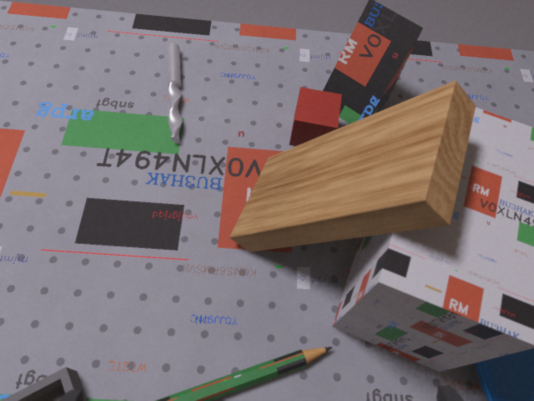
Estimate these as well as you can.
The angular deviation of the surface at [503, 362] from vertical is 90 degrees.
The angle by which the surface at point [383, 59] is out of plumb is 30 degrees.
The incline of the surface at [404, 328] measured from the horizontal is 90 degrees.
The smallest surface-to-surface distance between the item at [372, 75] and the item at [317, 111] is 0.6 centimetres.
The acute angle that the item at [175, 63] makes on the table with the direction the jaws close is 84 degrees.
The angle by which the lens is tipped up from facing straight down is 28 degrees.
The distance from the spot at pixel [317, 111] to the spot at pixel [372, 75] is 5.6 centimetres.
